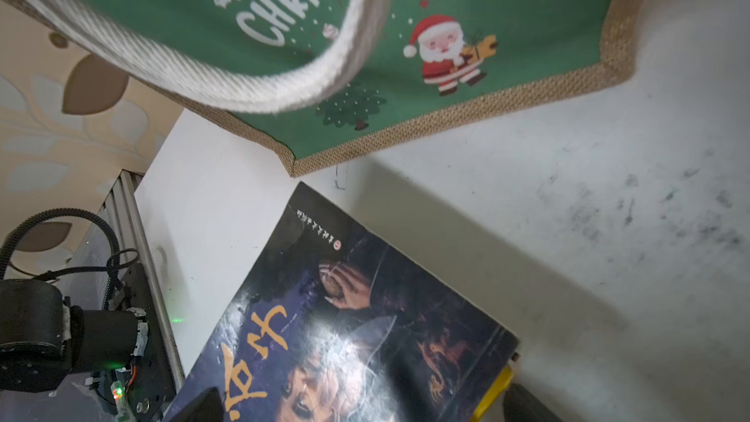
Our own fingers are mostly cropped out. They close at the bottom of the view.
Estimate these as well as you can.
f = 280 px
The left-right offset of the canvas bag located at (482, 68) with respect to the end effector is eight centimetres to the right.
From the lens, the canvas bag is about seventeen centimetres away.
